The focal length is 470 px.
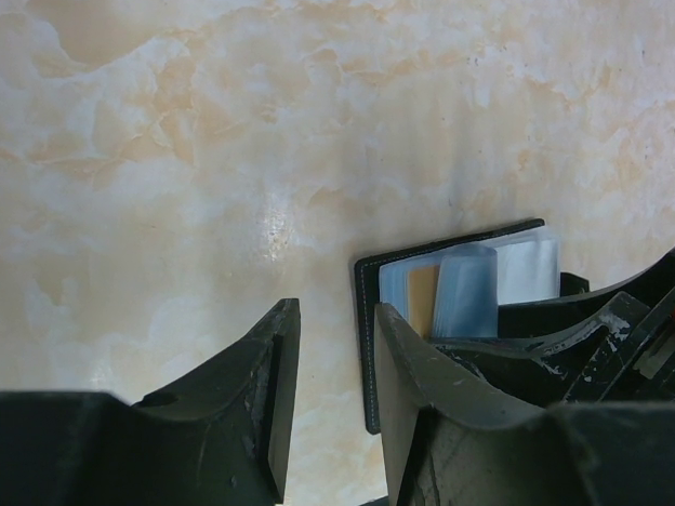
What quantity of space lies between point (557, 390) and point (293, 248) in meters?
0.134

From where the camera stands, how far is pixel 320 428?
0.829 ft

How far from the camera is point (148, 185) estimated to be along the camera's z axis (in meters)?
0.197

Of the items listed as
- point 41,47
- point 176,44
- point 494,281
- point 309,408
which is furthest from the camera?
point 494,281

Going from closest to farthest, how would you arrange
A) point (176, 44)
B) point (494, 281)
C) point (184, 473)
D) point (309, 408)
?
point (184, 473) < point (176, 44) < point (309, 408) < point (494, 281)

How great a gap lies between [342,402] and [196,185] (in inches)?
5.52

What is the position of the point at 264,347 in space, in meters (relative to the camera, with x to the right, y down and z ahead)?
(-0.016, 0.021, 0.102)

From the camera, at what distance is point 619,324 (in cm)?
16.6

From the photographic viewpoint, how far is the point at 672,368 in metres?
0.162

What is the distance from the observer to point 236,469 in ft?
0.210

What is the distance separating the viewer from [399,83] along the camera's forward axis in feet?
0.847

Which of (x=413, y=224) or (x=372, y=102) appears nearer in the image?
(x=372, y=102)

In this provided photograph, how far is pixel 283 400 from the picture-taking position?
112mm

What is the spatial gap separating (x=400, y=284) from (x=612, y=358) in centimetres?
11.4

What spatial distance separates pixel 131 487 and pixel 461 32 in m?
0.296

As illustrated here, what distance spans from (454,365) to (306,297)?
153 millimetres

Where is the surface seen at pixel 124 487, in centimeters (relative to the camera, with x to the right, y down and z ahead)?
(-1.8, 2.0, 3.8)

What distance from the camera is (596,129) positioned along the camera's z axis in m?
0.355

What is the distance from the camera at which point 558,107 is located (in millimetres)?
330

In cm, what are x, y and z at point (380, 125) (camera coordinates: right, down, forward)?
(2.3, -6.9, 25.4)

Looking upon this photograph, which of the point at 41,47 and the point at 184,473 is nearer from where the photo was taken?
the point at 184,473

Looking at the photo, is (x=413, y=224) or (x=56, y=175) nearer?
(x=56, y=175)

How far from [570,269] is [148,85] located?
0.313 m
